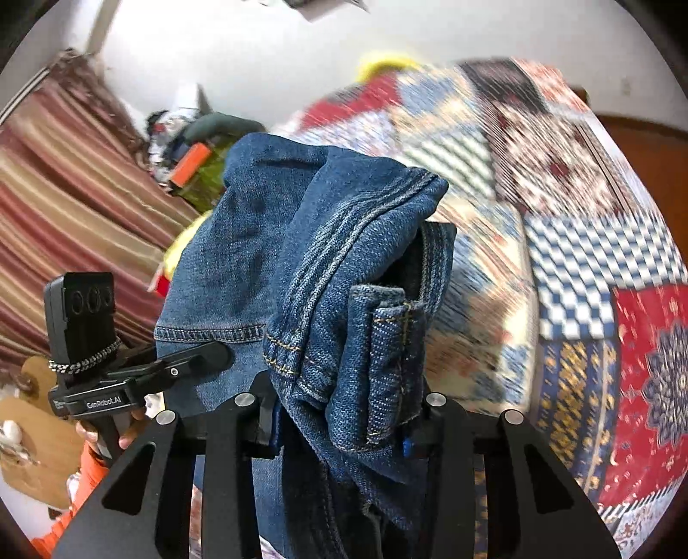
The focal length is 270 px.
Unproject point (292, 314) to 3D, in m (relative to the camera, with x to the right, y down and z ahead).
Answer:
(-0.013, 0.009, 0.078)

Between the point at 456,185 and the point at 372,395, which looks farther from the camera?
the point at 456,185

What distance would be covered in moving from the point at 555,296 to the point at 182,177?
159.8 centimetres

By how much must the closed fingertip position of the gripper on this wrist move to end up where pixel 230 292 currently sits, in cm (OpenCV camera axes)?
(-6.1, -3.2, 1.4)

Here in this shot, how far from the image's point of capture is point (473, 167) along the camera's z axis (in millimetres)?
276

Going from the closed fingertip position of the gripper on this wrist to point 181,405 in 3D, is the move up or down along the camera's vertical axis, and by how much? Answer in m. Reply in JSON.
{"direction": "down", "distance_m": 0.035}

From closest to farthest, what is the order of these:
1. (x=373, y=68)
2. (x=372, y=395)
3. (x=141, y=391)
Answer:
(x=372, y=395), (x=141, y=391), (x=373, y=68)

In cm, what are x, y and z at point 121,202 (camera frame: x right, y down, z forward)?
(-143.2, -54.9, 129.0)

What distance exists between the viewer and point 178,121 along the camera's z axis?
3.811 ft

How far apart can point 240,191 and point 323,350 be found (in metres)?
0.12

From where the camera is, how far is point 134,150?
4.476ft

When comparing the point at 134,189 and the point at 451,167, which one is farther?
the point at 134,189

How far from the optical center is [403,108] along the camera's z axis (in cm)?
39.7

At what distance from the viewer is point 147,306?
4.835 ft

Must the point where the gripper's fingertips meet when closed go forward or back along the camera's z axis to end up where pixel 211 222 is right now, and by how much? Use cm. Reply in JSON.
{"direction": "forward", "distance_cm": 2.3}

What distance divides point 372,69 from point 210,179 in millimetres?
1034

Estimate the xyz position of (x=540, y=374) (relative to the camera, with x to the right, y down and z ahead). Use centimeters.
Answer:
(15.7, 6.9, 15.0)

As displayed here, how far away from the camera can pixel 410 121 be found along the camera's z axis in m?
0.39

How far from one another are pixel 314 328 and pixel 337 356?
0.034 feet

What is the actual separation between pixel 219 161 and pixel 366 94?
1.19 m

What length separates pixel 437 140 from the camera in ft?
1.00

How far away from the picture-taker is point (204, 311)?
14.3 centimetres

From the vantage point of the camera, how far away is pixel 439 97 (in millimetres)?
346

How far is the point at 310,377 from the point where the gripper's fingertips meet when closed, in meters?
0.06

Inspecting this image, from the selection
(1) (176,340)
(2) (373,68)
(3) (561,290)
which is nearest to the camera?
(1) (176,340)

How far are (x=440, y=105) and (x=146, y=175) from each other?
73.39 inches

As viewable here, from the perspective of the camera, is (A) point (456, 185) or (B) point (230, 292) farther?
(A) point (456, 185)
